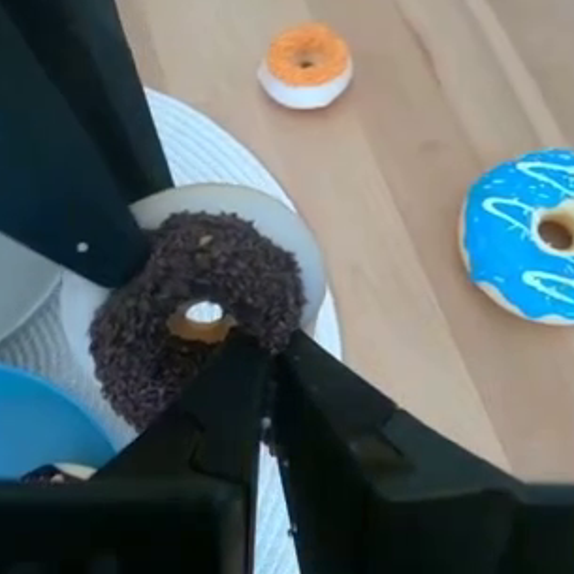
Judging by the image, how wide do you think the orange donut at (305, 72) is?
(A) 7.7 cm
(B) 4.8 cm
B
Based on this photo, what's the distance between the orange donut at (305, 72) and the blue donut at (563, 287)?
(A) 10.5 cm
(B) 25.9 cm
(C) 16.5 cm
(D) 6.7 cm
C
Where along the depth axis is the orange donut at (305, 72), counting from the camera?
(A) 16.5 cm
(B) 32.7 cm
B
